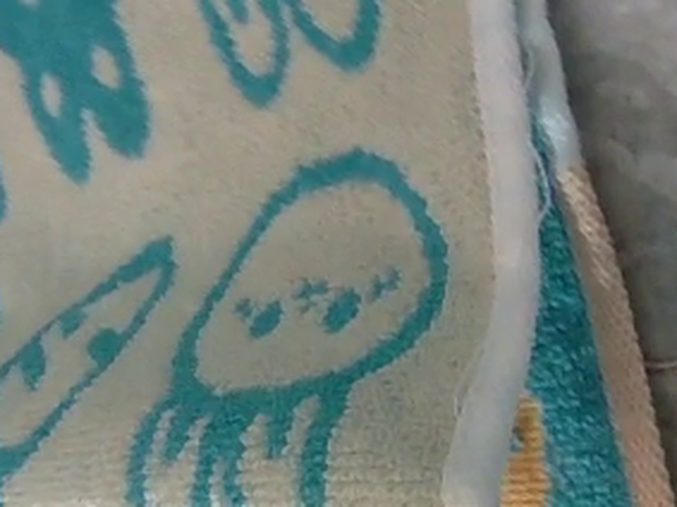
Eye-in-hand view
At what distance from the camera does the surface at (453,99) appear? I need it in centimeters.
=> 13
Tell me the distance from the viewpoint to the surface at (391,228). I need it in centimeters.
=> 14
How far off is the surface at (510,412) from whoever took this picture? I need it in centimeters.
=> 11
